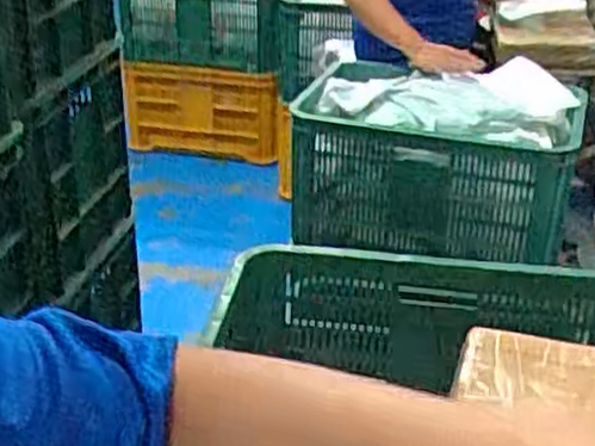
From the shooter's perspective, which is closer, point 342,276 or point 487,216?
point 342,276

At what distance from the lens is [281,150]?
2438 millimetres

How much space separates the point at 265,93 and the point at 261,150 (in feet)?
0.63

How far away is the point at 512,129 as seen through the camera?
4.939ft

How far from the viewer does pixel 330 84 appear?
5.618 ft

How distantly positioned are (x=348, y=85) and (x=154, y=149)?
96.2cm

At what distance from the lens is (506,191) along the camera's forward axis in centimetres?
148.1

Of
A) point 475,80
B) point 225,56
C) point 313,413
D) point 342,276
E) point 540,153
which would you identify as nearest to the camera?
point 313,413

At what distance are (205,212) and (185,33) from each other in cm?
49.7

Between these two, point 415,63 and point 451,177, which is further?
point 415,63

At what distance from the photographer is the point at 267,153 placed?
246.1 centimetres

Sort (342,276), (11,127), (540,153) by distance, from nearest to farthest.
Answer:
(11,127)
(342,276)
(540,153)

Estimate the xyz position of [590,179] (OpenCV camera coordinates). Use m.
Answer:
(0.563, -0.084, 1.659)

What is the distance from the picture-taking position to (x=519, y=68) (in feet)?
5.28

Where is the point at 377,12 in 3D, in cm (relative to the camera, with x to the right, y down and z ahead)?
(15.3, -40.3, 166.1)

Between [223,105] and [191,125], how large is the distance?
0.13 metres

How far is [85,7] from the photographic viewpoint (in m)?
1.17

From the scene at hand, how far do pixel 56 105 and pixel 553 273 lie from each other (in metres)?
0.67

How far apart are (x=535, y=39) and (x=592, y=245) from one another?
1.477 feet

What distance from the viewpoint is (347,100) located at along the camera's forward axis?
169.2cm

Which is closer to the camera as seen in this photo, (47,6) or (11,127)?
(11,127)

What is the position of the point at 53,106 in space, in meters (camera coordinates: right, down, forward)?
(-0.318, -0.152, 1.135)

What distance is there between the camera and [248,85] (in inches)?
92.12
